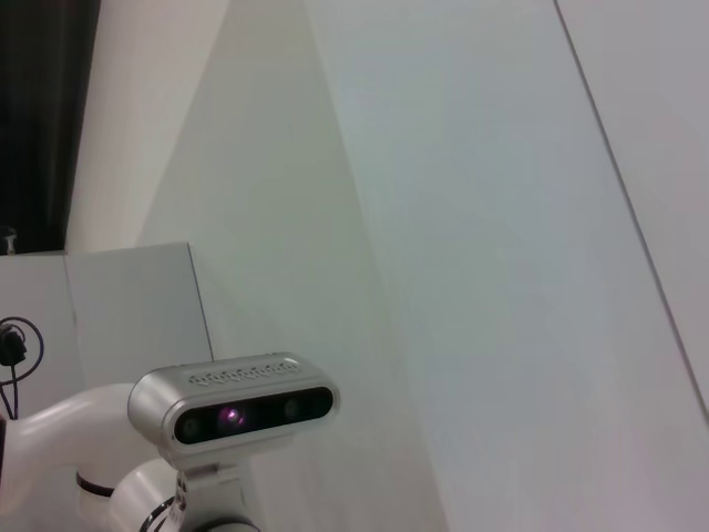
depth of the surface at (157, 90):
2089 mm
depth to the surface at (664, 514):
561 mm
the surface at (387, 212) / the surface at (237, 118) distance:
715 mm
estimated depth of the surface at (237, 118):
1501 mm
